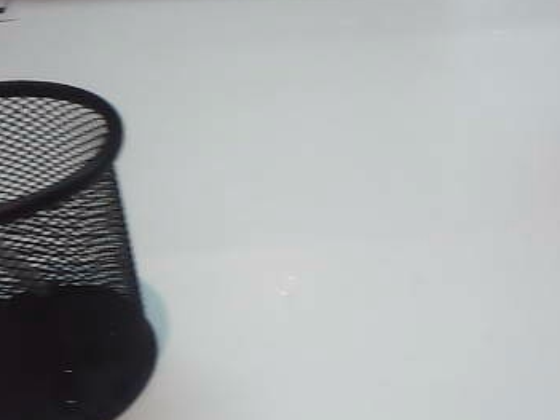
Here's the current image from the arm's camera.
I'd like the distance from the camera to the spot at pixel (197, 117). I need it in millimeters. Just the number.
455
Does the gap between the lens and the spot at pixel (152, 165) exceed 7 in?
yes
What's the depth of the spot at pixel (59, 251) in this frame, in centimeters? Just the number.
21.9
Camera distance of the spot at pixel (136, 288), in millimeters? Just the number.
264
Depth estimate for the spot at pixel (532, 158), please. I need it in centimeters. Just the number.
40.5
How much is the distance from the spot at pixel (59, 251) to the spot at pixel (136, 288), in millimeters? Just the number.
50
